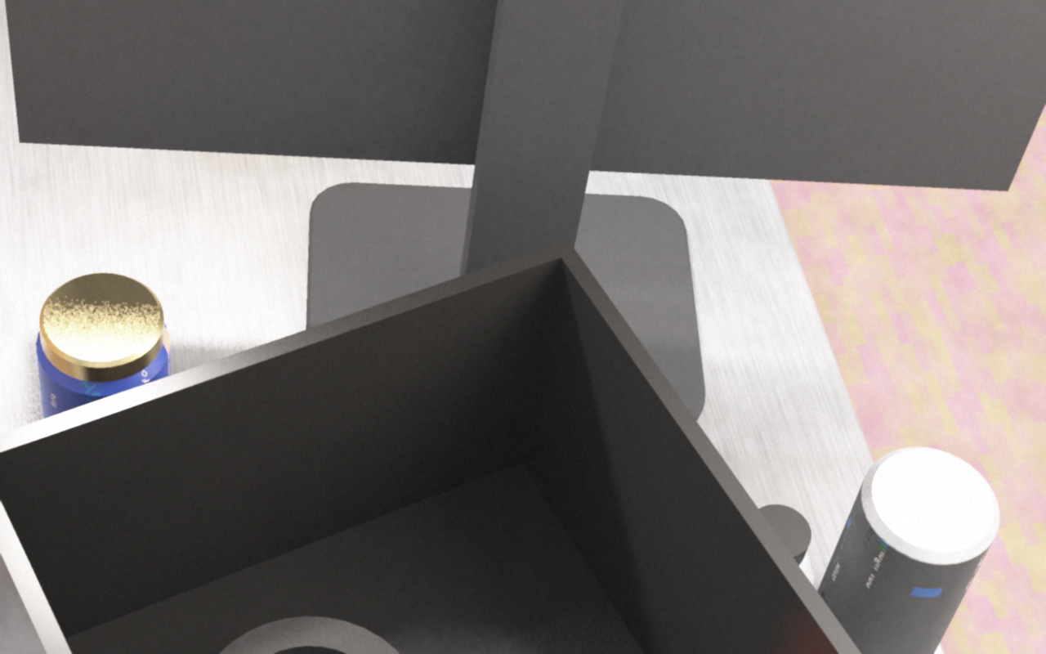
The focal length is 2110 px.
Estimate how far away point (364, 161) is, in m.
1.252
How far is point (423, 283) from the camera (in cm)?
118.5
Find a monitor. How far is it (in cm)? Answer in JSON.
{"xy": [542, 118], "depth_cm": 103.1}
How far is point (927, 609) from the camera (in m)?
1.004
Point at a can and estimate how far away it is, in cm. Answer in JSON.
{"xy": [909, 551], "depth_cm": 97.3}
